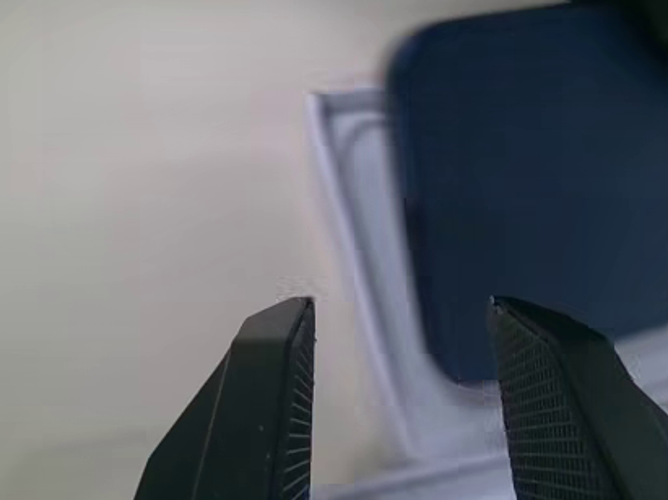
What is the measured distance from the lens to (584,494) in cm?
6.3

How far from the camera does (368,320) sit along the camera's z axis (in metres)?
0.146

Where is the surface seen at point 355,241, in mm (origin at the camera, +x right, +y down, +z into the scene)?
(5, -2, 153)

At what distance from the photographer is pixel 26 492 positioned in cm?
12.8

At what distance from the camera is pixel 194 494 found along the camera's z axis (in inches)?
2.36

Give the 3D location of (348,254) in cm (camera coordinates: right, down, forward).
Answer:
(0.4, 0.1, 15.2)

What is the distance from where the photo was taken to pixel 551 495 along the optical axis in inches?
2.82

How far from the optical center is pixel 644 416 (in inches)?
2.55

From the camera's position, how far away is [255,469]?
61mm

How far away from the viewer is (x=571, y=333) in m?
0.078

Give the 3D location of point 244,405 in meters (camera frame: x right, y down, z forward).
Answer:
(-0.010, 0.017, 0.068)

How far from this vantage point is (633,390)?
0.068 meters
